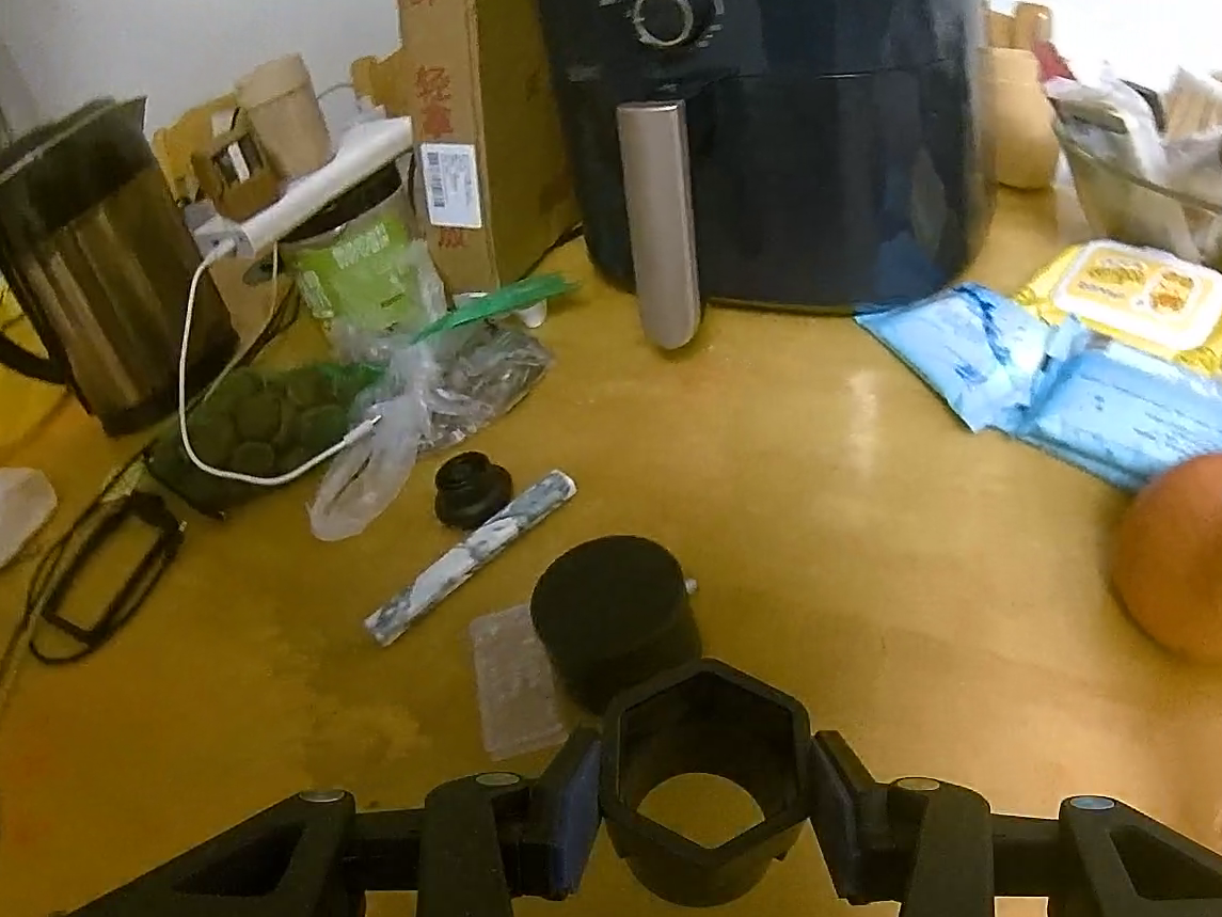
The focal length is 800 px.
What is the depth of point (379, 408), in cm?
42.9
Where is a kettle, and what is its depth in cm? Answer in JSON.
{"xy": [79, 218], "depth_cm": 42.1}
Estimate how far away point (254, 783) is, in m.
0.30
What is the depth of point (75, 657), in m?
0.37
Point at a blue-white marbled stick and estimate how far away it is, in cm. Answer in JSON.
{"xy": [554, 488], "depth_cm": 37.8}
